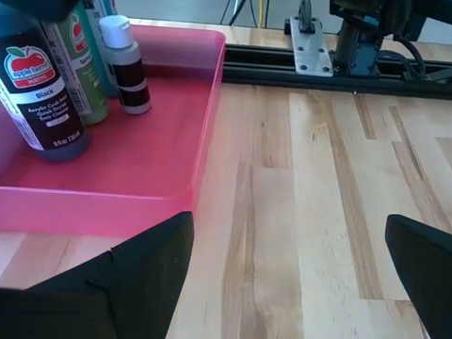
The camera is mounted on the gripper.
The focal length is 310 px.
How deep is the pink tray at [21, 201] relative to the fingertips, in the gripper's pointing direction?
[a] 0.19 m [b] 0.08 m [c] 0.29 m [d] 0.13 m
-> b
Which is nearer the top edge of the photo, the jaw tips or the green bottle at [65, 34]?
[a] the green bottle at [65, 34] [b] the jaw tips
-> a
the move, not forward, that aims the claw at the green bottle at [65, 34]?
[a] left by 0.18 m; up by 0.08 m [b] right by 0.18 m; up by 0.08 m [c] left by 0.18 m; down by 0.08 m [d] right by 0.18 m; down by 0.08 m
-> a
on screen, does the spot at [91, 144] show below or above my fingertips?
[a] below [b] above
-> b
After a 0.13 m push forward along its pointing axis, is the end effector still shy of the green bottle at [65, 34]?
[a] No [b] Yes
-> b
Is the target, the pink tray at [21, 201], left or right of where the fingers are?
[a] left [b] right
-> a
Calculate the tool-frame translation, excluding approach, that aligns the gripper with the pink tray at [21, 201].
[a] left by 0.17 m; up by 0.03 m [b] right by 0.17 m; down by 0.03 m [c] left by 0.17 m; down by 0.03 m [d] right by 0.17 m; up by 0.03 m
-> c
